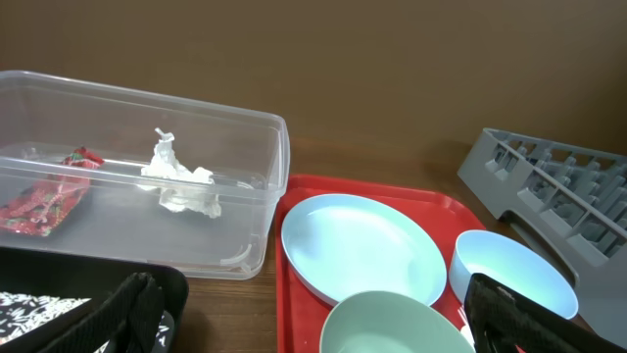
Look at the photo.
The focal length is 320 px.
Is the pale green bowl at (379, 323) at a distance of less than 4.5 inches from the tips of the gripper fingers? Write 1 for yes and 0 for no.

0

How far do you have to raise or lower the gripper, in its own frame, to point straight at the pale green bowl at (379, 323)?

down 6.1 inches

